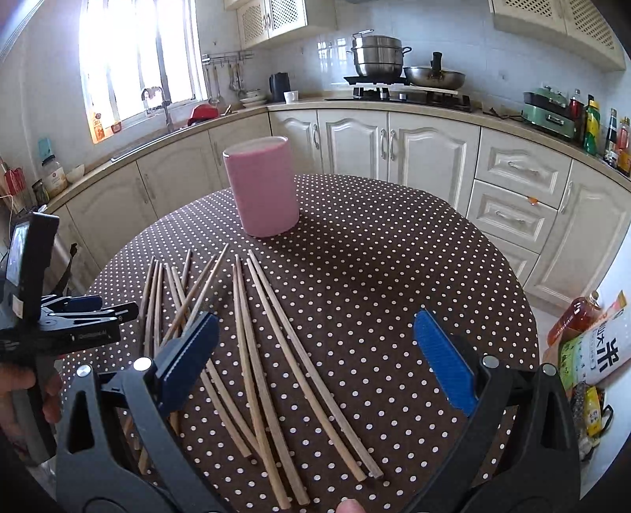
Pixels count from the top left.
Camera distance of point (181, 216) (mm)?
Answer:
Roughly 397 mm.
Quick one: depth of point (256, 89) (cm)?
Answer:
Roughly 189.1 cm.
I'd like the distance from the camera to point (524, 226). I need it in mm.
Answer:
Roughly 802 mm.
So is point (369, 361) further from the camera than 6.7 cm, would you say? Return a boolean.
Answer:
True
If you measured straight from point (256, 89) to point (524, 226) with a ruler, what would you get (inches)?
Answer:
Roughly 91.2 in.
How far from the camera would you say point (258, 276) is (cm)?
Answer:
Roughly 24.8 cm.
